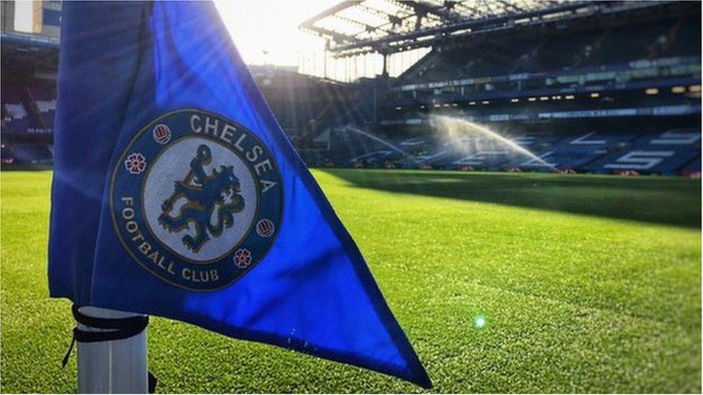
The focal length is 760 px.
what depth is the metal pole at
61.0 centimetres.
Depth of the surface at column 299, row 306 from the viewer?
60.1 centimetres.
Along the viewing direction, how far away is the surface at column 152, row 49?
57.4 centimetres.
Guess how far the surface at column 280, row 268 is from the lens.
59.0 centimetres.
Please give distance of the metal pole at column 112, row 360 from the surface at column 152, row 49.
24.9 centimetres.
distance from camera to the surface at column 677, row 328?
65.7 centimetres.
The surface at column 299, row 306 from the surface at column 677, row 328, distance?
32.9 centimetres.
